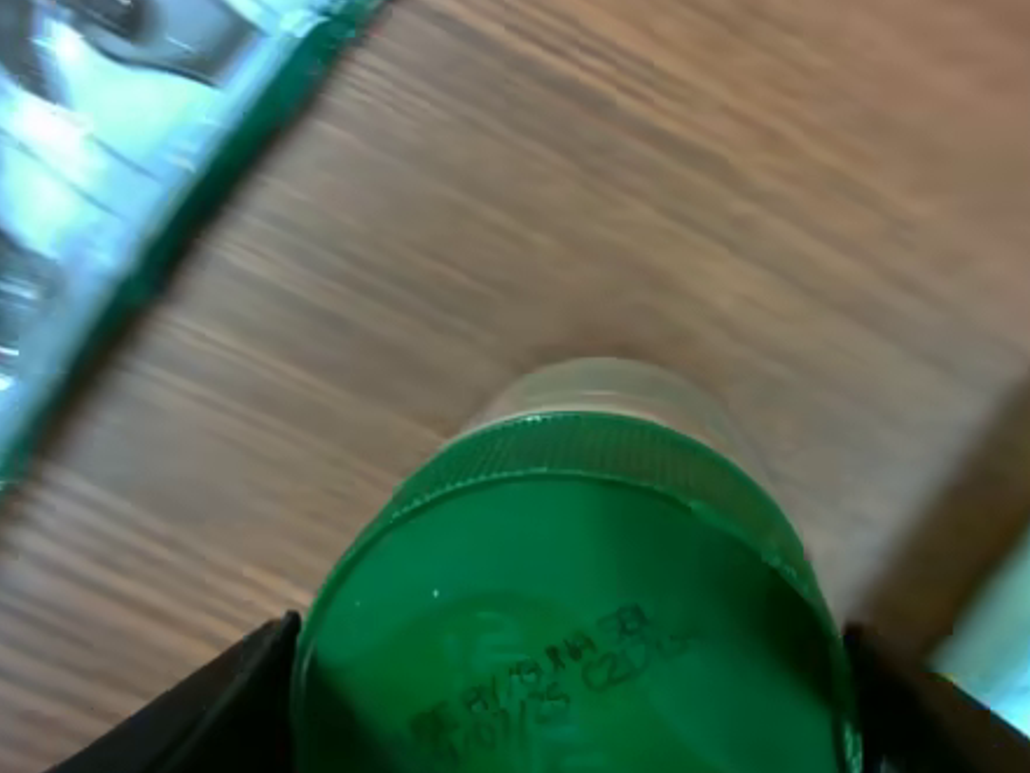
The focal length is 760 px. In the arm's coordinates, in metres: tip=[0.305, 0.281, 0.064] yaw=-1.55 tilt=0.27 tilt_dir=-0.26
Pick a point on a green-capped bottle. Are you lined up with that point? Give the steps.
Green-capped bottle: pixel (575, 617)
Spot straight below the gripper: (570, 658)
Gap right in the picture: about -0.001 m
Gap up in the picture: about 0.012 m
Picture right, in the arm's axes = (cos(yaw), sin(yaw)) = (cos(-1.55), sin(-1.55)) = (0.021, -1.000)
Picture up, in the arm's axes = (-sin(yaw), cos(yaw)) = (1.000, 0.021)
Move = gap right * picture right + gap up * picture up = -0.001 * (0.021, -1.000) + 0.012 * (1.000, 0.021) = (0.012, 0.001) m
Target = tip + move = (0.305, 0.281) + (0.012, 0.001) = (0.317, 0.282) m
Length of the move = sqrt(0.012^2 + 0.001^2) = 0.012 m
Lined up (within 0.02 m)? 0.012 < 0.02, so yes
